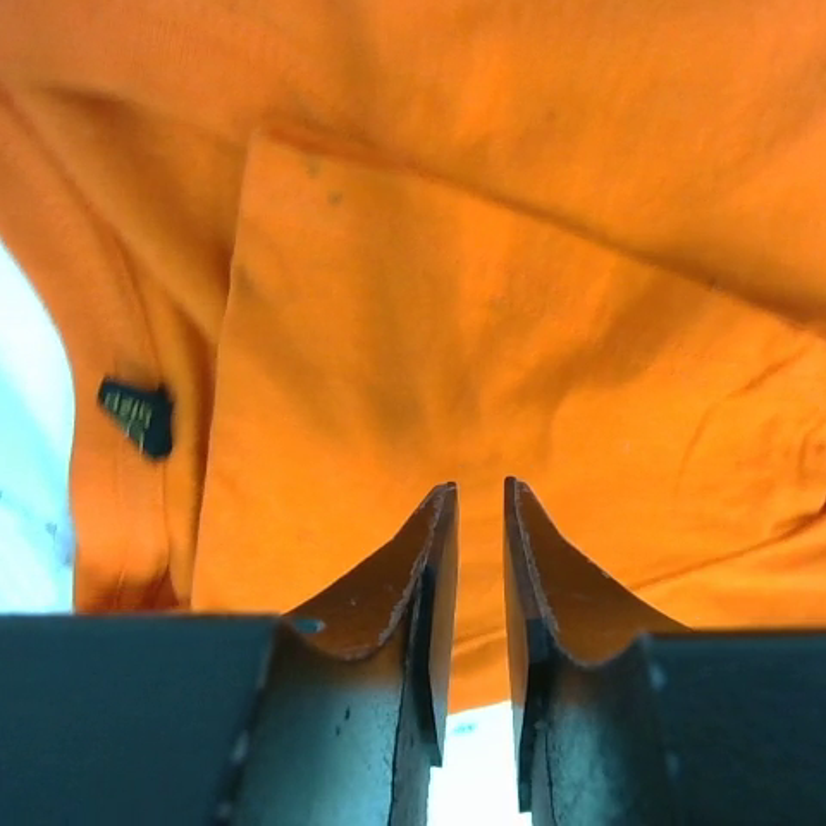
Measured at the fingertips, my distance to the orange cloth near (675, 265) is 7 cm.
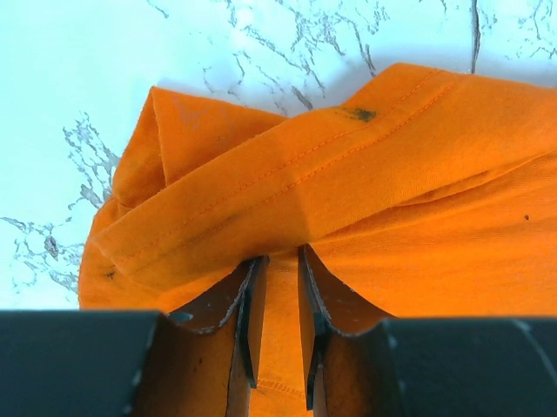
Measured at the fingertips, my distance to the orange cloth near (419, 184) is 6 cm.
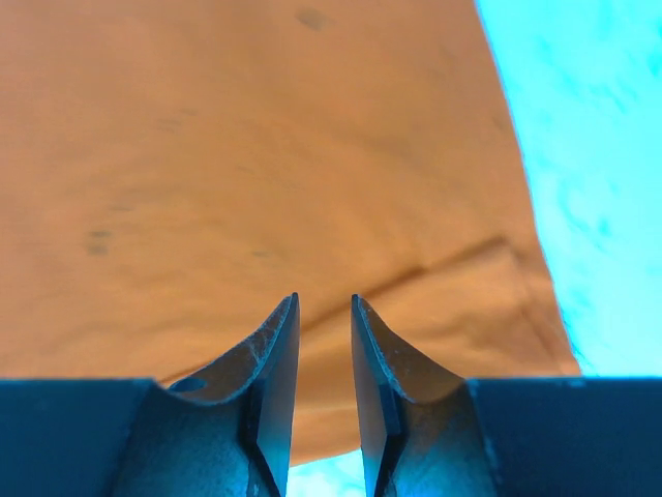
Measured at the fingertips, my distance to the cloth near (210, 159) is 11 cm.
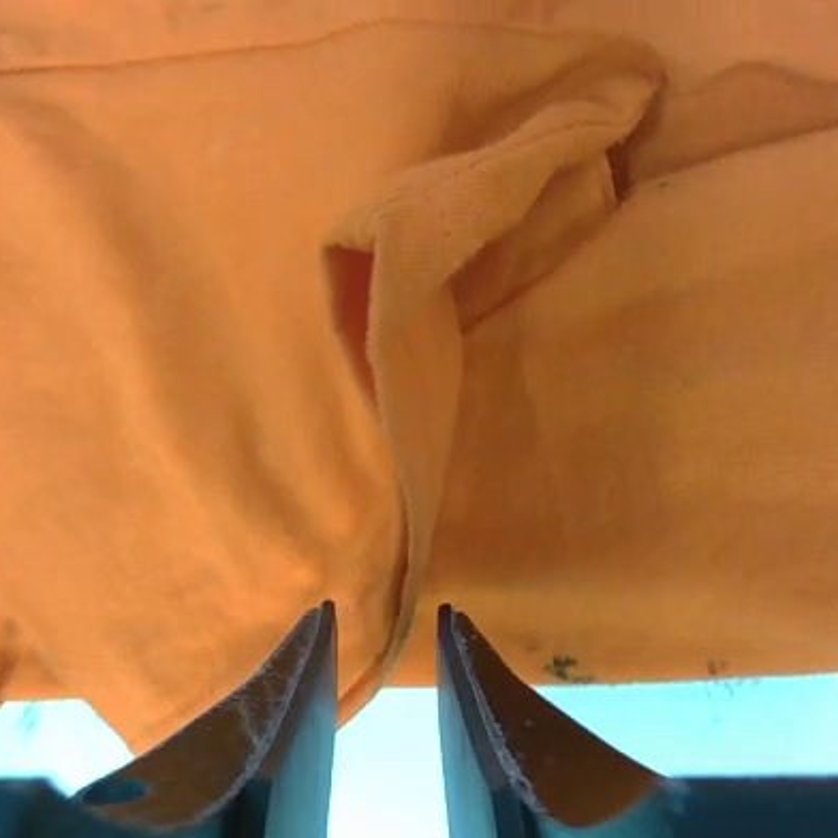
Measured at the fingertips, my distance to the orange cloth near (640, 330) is 7 cm.
